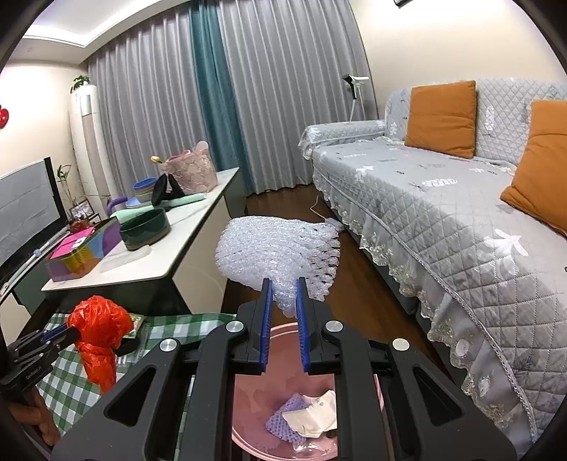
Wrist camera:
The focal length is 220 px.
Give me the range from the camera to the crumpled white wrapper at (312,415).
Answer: Approx. 36.1 cm
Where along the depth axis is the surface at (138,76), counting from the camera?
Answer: Approx. 147.3 cm
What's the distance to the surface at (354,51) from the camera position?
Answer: Approx. 158.6 cm
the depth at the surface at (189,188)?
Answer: Approx. 82.5 cm
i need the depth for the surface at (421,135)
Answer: Approx. 92.4 cm
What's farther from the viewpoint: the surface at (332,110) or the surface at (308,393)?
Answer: The surface at (332,110)
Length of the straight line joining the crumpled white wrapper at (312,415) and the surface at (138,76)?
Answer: Approx. 286.5 cm
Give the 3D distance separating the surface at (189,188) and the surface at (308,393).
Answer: Approx. 83.4 cm
